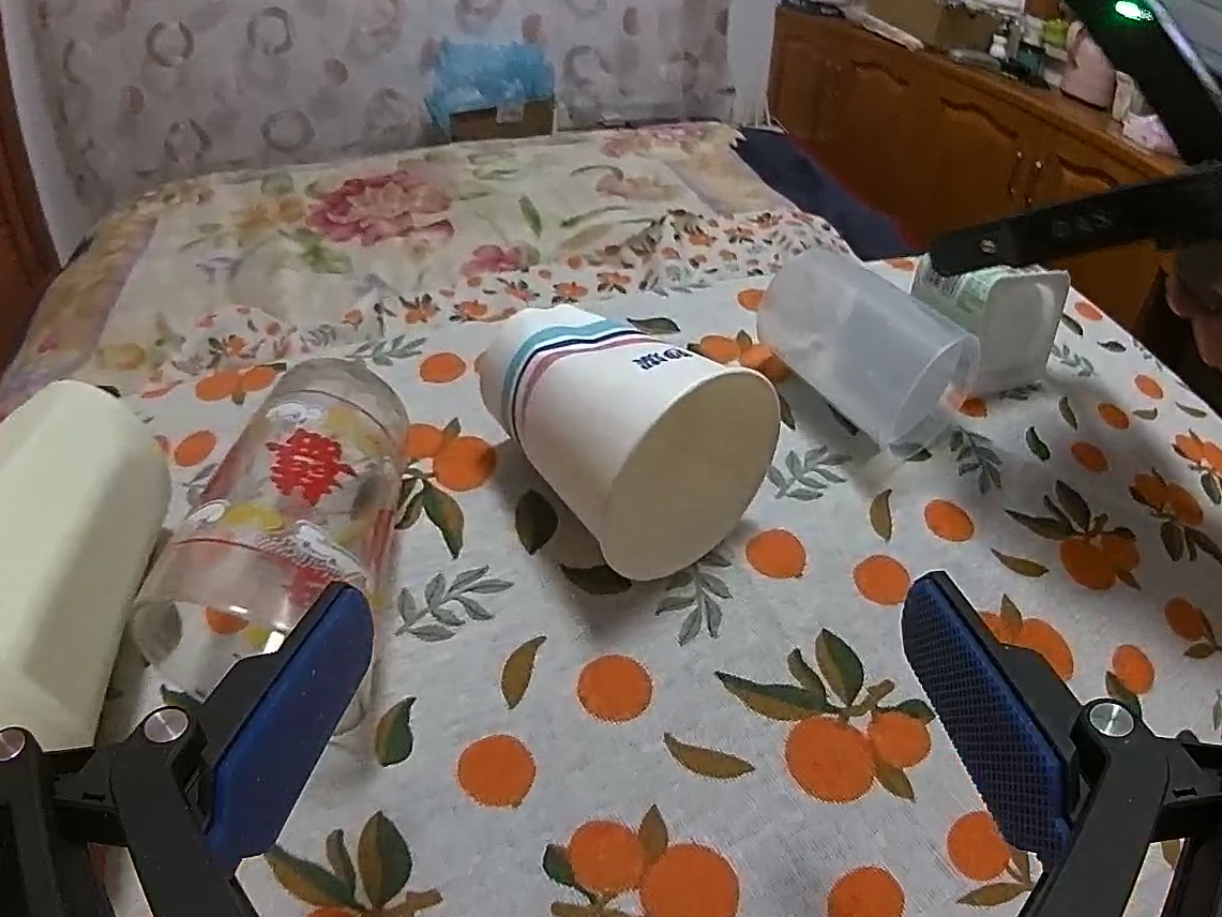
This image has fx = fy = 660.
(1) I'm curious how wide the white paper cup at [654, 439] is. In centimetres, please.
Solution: 5.9 cm.
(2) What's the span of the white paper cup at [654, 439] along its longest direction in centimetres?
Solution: 9.8 cm.
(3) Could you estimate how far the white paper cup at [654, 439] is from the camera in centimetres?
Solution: 16.9 cm.
